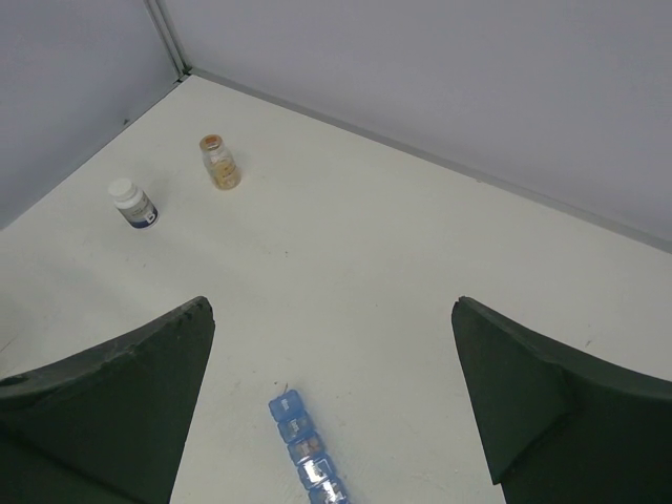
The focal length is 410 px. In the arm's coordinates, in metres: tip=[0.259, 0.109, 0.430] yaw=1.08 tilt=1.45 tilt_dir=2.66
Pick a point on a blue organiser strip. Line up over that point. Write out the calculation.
Blue organiser strip: pixel (307, 450)
Spot straight below the gripper: (360, 450)
Offset right in the image ~ -0.063 m
Offset up in the image ~ -0.003 m
Image right, in the arm's axes = (cos(yaw), sin(yaw)) = (cos(1.08), sin(1.08)) = (0.471, 0.882)
Image up, in the arm's axes = (-sin(yaw), cos(yaw)) = (-0.882, 0.471)
Move = offset right * image right + offset up * image up = -0.063 * (0.471, 0.882) + (-0.003) * (-0.882, 0.471) = (-0.027, -0.057) m
Goal = tip + move = (0.259, 0.109) + (-0.027, -0.057) = (0.232, 0.052) m
Distance to move = sqrt((-0.027)**2 + (-0.057)**2) = 0.063 m
Lined up before the move (within 0.02 m)? 0.063 >= 0.02, so no
